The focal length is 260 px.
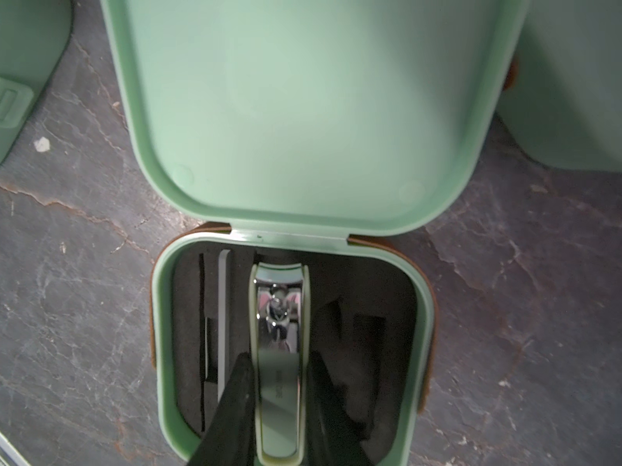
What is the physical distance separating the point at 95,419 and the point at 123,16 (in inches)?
7.33

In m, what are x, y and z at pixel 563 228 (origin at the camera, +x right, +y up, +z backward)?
(0.097, 0.002, -0.114)

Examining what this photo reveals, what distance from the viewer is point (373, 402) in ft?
0.387

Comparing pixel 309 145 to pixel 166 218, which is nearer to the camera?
pixel 309 145

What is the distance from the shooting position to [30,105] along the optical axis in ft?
0.333

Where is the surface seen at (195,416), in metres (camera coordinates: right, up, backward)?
(-0.054, -0.079, -0.118)

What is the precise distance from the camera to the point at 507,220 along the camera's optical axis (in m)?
0.113

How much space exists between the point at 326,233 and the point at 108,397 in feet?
0.496

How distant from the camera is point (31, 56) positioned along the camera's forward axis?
0.090m

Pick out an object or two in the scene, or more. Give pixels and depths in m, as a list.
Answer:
- open mint case (163, 343): 0.107 m
- silver nail clipper (278, 307): 0.088 m

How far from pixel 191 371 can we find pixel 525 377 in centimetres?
14.7

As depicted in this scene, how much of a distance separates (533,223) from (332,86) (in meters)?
0.096

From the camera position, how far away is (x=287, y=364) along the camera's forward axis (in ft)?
0.294

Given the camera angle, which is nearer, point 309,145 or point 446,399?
point 309,145

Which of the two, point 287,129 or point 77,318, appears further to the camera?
point 77,318

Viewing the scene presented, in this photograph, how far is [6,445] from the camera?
5.75 inches

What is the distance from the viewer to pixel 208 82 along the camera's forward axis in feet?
0.232

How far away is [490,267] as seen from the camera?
0.384ft
